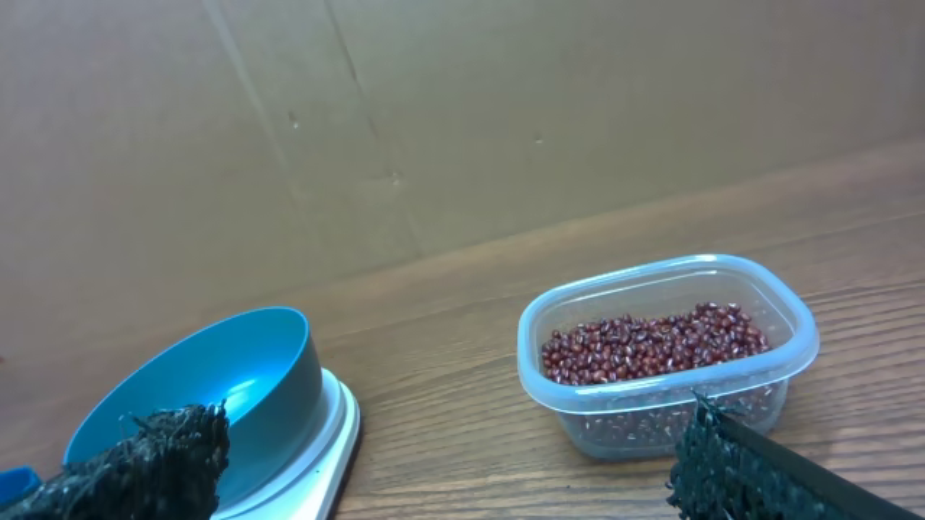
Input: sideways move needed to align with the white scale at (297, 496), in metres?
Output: left 0.11 metres
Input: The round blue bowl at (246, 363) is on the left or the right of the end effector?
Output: left
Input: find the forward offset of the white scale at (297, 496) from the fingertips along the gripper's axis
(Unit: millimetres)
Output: 145 millimetres
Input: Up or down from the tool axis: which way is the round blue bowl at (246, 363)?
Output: down
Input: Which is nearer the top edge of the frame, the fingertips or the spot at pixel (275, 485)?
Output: the fingertips
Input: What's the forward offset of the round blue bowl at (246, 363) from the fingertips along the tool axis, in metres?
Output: 0.26 metres
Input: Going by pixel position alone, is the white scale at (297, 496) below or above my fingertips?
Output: below
